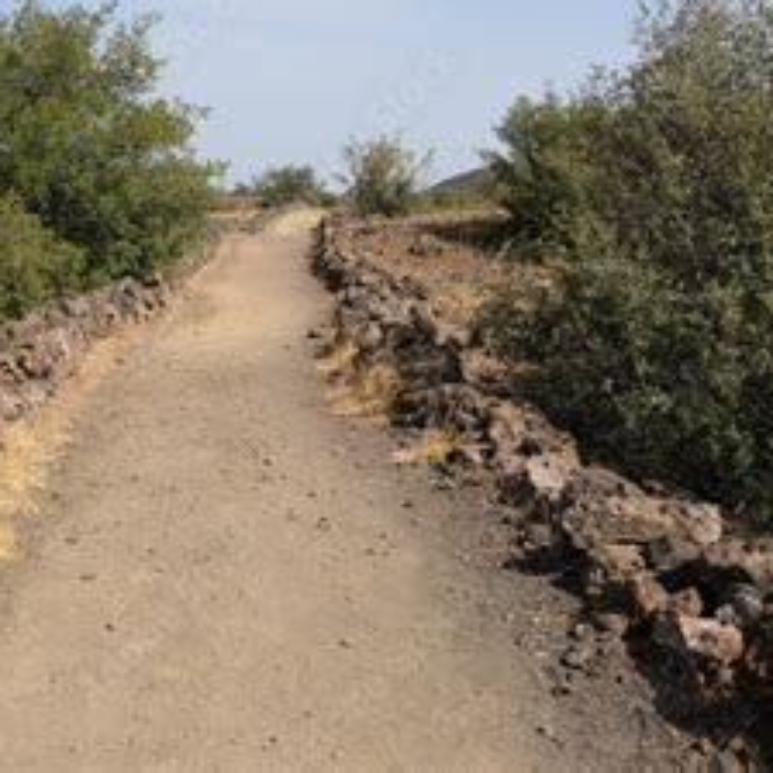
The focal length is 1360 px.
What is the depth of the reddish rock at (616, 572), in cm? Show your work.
Opposite edges: (586, 570), (647, 570)
Real size ≈ 29.2 cm
Size in pixels = 647 - 586 = 61 px
Distance from the camera = focal length · real size / size in pixels = 1360 · 29.2 / 61 = 651.0 cm
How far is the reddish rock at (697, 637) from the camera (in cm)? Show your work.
Opposite edges: (653, 625), (742, 652)
Real size ≈ 37.9 cm
Size in pixels = √((742 - 653)² + (652 - 625)²) = 93 px
Distance from the camera = focal length · real size / size in pixels = 1360 · 37.9 / 93 = 554.2 cm
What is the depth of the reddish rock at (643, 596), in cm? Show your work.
Opposite edges: (612, 592), (667, 592)
Real size ≈ 24.6 cm
Size in pixels = 667 - 612 = 55 px
Distance from the camera = focal length · real size / size in pixels = 1360 · 24.6 / 55 = 608.3 cm
